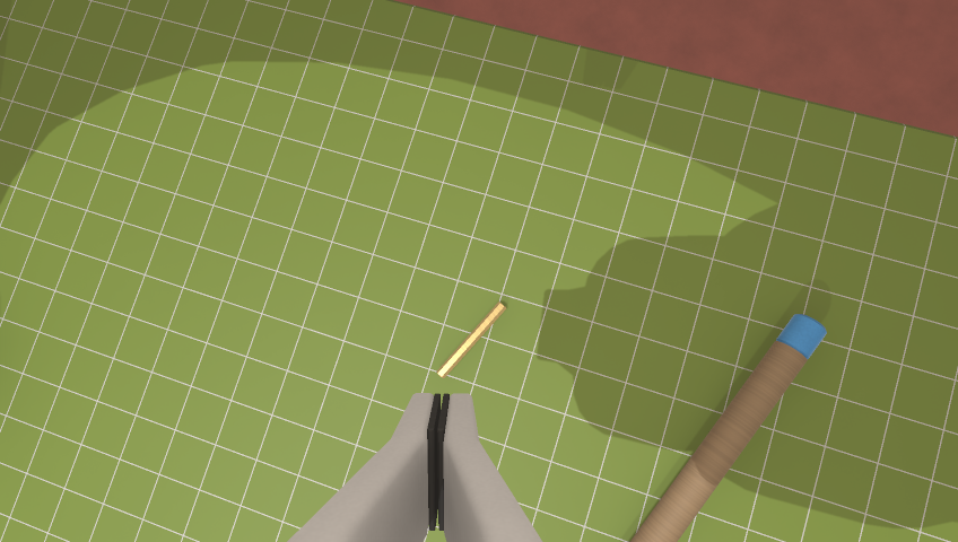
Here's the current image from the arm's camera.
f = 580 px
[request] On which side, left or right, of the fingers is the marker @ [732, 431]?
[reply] right
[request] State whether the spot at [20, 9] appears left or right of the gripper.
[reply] left
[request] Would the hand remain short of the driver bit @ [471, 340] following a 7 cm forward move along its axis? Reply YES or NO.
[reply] YES
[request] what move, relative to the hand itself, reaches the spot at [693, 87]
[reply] 9.8 cm right, 9.4 cm up and 13.0 cm forward
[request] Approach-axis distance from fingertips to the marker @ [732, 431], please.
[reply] 7.1 cm
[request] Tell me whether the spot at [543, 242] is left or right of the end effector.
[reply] right
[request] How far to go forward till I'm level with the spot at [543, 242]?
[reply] 11.3 cm
